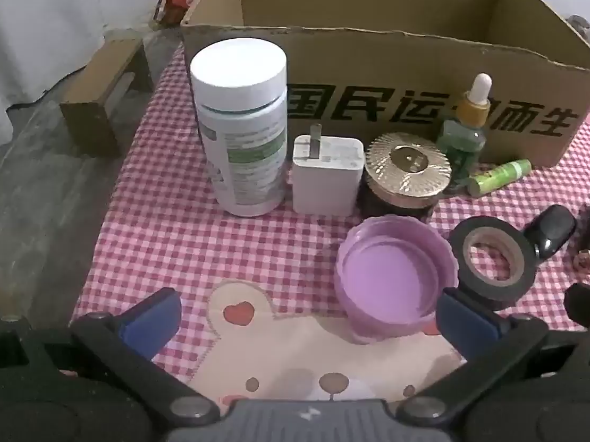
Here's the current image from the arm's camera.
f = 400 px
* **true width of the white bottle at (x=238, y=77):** 1.9 inches.
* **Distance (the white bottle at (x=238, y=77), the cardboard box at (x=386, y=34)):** 3.5 inches.
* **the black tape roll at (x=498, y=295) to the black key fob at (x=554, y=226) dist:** 3.1 inches.
